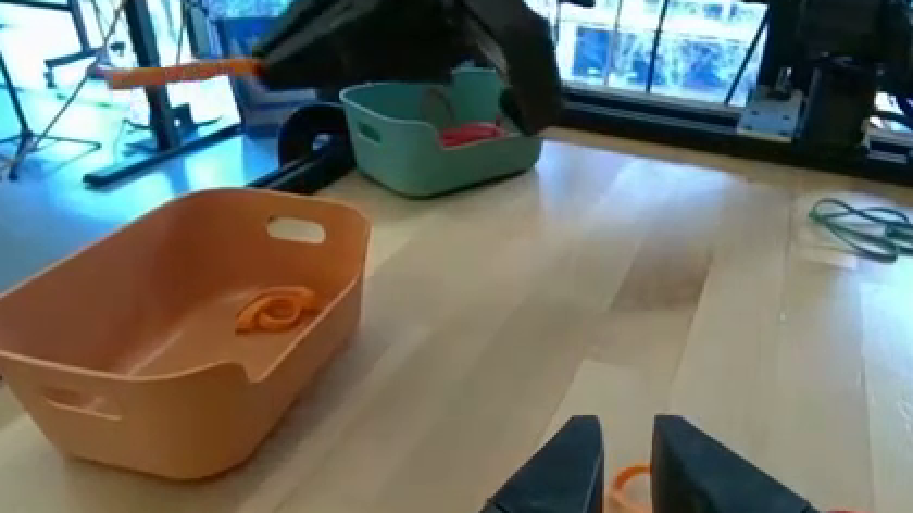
the orange plastic tub near 153,392 est. width:
15.1 cm
the teal basket near 424,159 camera range:
49.2 cm
more remote of the small orange scrap near 274,311 and the orange plastic tub near 153,392:
the small orange scrap
